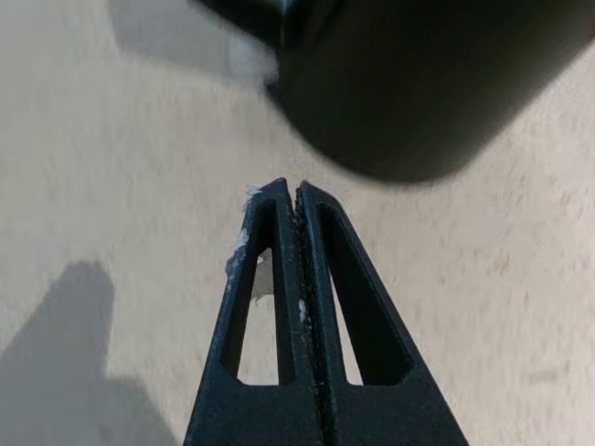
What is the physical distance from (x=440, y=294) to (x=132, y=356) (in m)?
0.16

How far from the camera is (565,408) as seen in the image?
0.31 metres

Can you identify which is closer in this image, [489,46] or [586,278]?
[489,46]

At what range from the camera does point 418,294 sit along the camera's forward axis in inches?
12.22

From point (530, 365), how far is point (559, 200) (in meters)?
0.10

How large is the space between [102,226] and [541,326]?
0.23 metres

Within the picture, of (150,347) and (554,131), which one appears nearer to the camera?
(150,347)

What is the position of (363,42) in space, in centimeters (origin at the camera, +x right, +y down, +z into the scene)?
(2.6, -7.6, 24.9)

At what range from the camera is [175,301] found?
0.28 meters

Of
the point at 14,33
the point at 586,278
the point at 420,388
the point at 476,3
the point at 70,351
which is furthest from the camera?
the point at 586,278

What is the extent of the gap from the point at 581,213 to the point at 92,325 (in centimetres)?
27.9

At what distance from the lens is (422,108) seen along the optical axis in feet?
0.88

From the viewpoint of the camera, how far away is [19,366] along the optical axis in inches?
9.81

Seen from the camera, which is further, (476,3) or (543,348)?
(543,348)

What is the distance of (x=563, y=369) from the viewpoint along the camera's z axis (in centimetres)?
31.7

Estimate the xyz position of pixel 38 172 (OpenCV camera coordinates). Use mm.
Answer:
(-130, -26, 280)

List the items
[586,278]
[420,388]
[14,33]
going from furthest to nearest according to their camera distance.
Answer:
[586,278] > [14,33] > [420,388]

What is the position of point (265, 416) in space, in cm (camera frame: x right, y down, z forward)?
(-0.5, 2.6, 8.0)

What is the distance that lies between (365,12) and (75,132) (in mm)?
156

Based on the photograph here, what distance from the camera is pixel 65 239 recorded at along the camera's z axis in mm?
273

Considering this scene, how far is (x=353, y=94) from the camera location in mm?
276

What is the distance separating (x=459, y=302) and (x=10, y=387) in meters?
0.22

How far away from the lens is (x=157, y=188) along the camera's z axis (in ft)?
0.96
